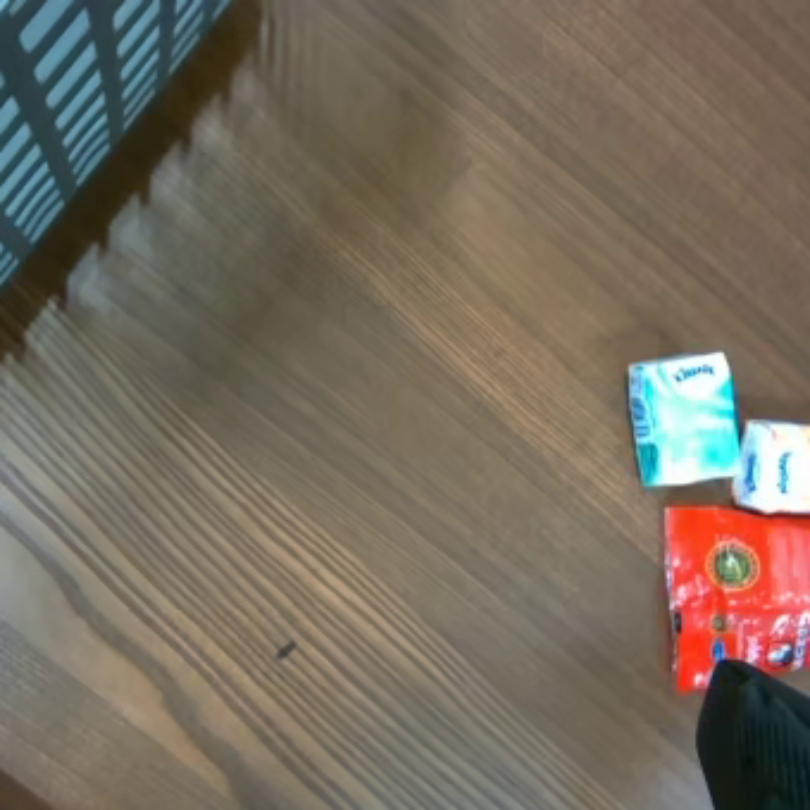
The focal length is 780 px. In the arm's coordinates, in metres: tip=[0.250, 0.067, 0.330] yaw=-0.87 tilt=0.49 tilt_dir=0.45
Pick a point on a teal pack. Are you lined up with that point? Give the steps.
Teal pack: pixel (682, 401)
Going straight down, the gripper lands at: (235, 499)
Error right in the picture ≈ 0.251 m
Error up in the picture ≈ 0.057 m
Picture right, in the arm's axes = (cos(yaw), sin(yaw)) = (cos(-0.87), sin(-0.87)) = (0.645, -0.764)
Picture up, in the arm's axes = (-sin(yaw), cos(yaw)) = (0.764, 0.645)
Move = error right · picture right + error up · picture up = 0.251 · (0.645, -0.764) + 0.057 · (0.764, 0.645) = (0.205, -0.155) m
Target = tip + move = (0.250, 0.067) + (0.205, -0.155) = (0.455, -0.088) m
Length of the move = √(0.205² + (-0.155)²) = 0.257 m
Lined up (within 0.02 m)? 0.257 ≥ 0.02, so no
